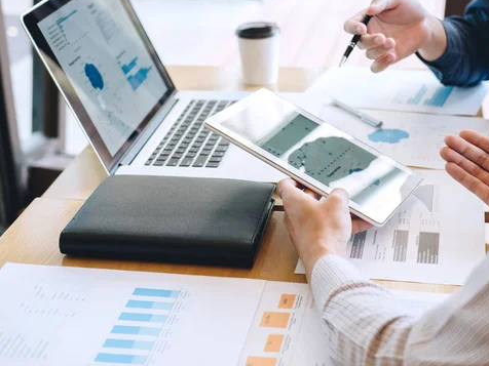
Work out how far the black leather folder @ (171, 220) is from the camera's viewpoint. That's 3.8 feet.
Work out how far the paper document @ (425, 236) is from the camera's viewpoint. That's 3.9 feet.
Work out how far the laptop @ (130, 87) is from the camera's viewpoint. That's 4.6 feet.
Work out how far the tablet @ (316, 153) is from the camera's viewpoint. That's 4.1 feet.
